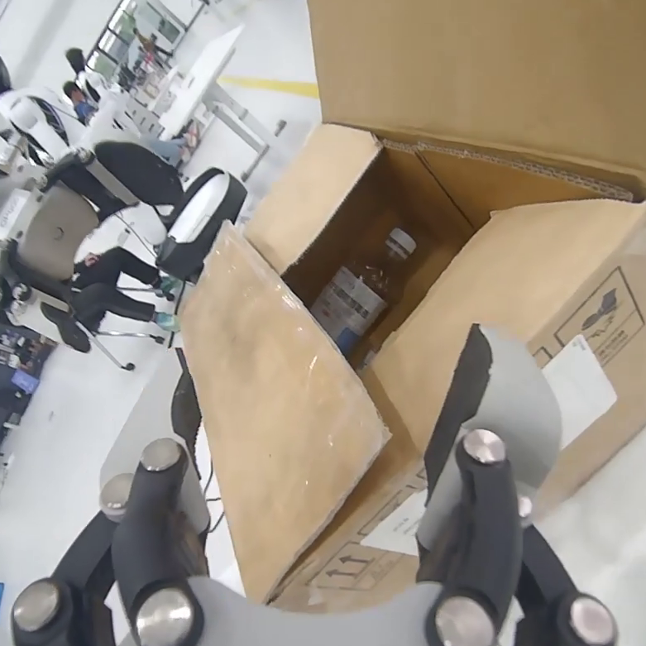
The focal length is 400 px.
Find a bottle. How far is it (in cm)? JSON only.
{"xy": [361, 285], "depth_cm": 37.0}
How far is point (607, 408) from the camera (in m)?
0.192
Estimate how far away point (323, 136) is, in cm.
32.6
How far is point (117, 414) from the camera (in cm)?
271.5
